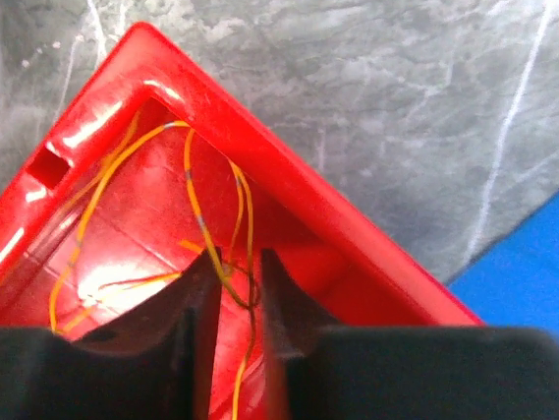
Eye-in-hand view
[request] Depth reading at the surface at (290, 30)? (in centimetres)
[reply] Maybe 15.6 cm.
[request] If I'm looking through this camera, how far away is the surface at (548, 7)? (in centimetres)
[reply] 16.8 cm or so.
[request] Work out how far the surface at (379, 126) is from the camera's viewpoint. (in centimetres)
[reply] Around 17.1 cm.
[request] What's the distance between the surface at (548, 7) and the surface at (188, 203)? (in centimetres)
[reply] Close to 15.9 cm.
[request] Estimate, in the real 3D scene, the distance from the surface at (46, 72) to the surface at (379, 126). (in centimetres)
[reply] The distance is about 12.7 cm.
